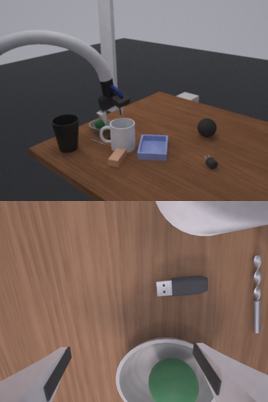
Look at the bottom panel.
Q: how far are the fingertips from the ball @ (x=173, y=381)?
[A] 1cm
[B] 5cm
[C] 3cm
[B] 5cm
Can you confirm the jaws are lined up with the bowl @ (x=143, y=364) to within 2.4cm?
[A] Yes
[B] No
[B] No
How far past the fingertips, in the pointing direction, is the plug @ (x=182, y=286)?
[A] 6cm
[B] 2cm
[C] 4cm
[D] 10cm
[C] 4cm
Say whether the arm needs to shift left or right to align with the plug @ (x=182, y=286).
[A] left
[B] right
[B] right
